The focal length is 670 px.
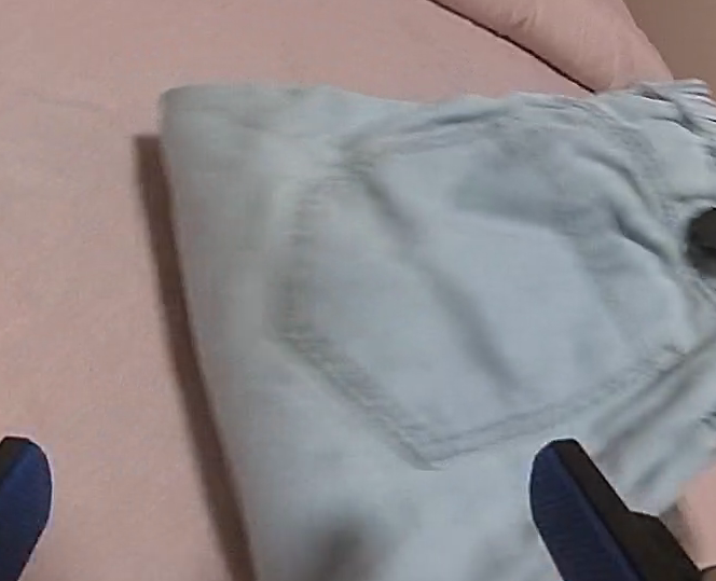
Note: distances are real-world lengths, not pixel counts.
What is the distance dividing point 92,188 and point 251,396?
0.092 m

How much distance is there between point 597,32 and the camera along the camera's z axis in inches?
28.34

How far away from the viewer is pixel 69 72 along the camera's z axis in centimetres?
23.4

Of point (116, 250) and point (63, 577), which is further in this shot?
point (116, 250)

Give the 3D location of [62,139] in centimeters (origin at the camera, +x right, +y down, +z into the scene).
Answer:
(-10.3, -5.3, 21.3)

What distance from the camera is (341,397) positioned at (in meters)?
0.179

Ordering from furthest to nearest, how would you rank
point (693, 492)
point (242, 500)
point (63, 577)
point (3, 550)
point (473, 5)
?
1. point (473, 5)
2. point (693, 492)
3. point (242, 500)
4. point (63, 577)
5. point (3, 550)

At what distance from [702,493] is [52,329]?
0.380 m

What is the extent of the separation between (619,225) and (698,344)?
51 millimetres

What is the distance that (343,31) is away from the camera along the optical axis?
0.413 metres

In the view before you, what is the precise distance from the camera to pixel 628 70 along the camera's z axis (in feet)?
2.533

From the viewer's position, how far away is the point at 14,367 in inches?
6.23

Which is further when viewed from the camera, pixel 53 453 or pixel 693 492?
pixel 693 492

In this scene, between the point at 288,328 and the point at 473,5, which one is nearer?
the point at 288,328

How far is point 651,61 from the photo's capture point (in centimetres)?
80.0

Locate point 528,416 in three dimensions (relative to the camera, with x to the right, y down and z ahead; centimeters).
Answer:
(5.0, 3.7, 18.9)

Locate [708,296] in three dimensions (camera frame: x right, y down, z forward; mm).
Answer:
(129, 3, 221)

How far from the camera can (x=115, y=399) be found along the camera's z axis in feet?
0.573

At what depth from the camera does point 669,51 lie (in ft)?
4.064

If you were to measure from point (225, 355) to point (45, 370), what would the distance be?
1.99 inches

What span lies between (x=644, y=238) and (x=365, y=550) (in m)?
0.137

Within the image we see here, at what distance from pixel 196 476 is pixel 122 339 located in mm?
46

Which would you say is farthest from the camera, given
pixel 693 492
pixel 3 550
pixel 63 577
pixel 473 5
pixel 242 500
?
pixel 473 5
